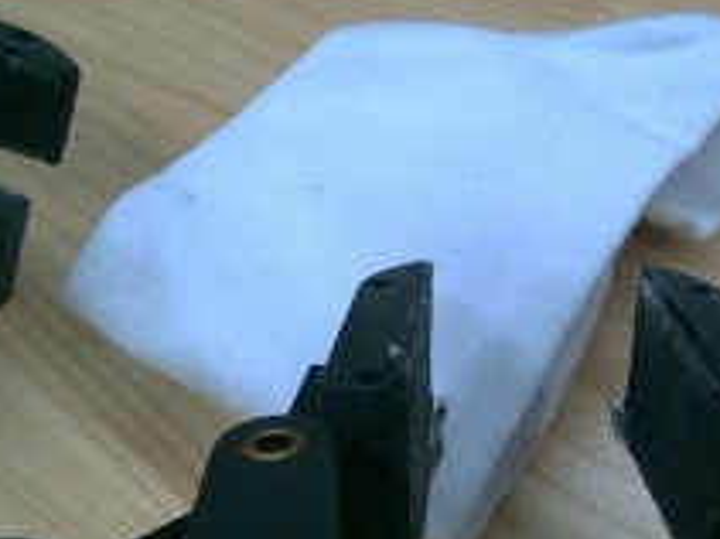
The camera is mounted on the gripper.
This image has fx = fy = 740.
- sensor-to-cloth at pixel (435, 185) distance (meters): 0.130
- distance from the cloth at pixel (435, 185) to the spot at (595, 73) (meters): 0.038
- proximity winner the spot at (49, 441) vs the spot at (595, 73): spot at (595, 73)
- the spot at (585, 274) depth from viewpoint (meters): 0.114
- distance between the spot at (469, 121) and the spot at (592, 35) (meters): 0.033
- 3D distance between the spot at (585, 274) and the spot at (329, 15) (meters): 0.151
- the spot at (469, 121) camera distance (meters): 0.136
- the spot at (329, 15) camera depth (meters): 0.235
